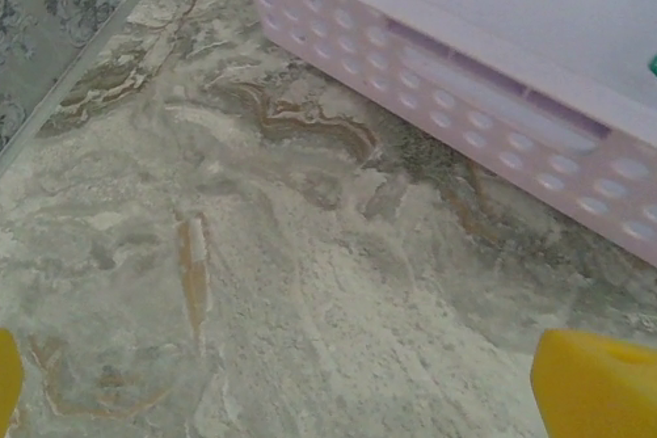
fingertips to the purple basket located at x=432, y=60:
49 mm right / 32 mm up / 90 mm forward
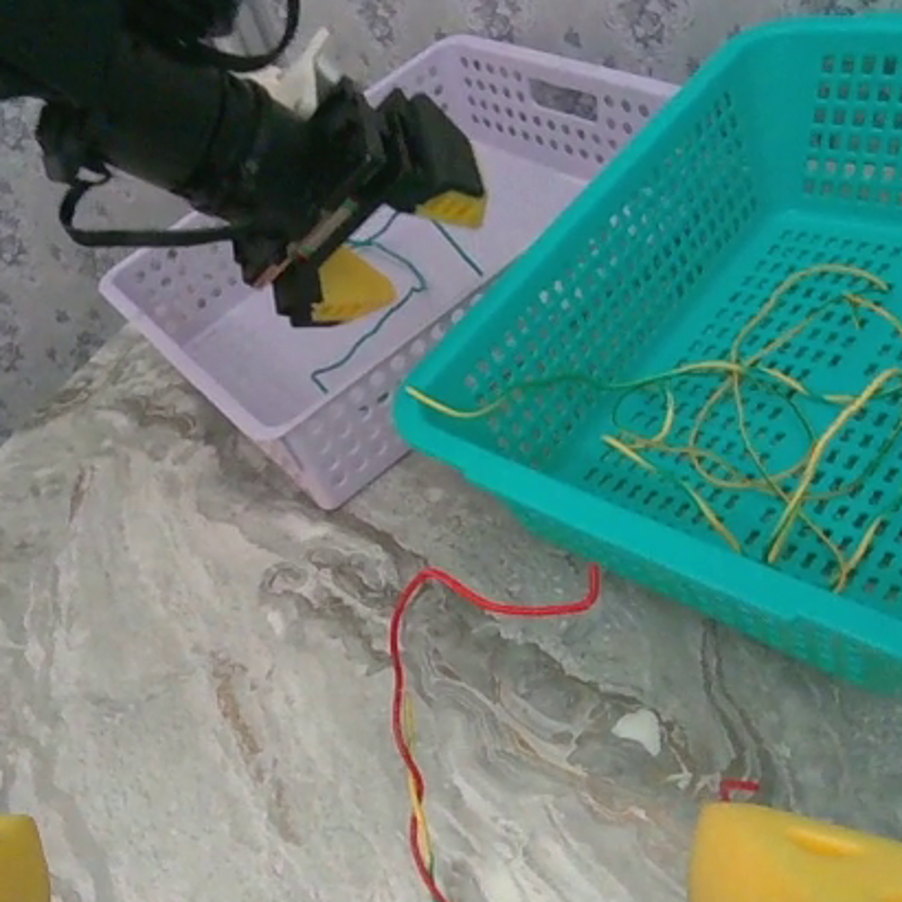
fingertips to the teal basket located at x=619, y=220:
138 mm right / 27 mm up / 406 mm forward
